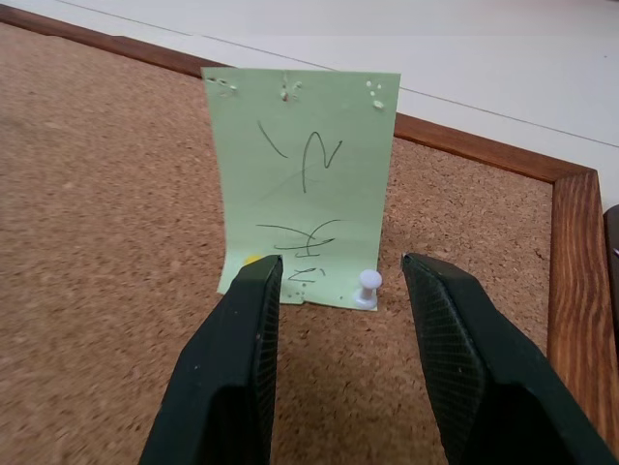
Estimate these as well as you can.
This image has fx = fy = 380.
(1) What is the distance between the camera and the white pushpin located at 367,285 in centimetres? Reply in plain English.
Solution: In this image, the depth of the white pushpin located at 367,285 is roughly 11.7 cm.
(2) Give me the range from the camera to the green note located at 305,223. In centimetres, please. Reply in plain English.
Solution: The depth of the green note located at 305,223 is 12.5 cm.
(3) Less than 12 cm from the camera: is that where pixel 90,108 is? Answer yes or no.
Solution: No
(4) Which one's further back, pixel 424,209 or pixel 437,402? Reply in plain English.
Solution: From the camera's viewpoint, the farther of pixel 424,209 and pixel 437,402 is pixel 424,209.
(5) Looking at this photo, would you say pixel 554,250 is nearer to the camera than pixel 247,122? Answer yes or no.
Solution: No
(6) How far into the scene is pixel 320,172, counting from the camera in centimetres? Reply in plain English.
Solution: The scene depth at pixel 320,172 is 11.5 cm.
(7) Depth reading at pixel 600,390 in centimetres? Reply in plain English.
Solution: The camera sees pixel 600,390 at a depth of 10.5 cm.
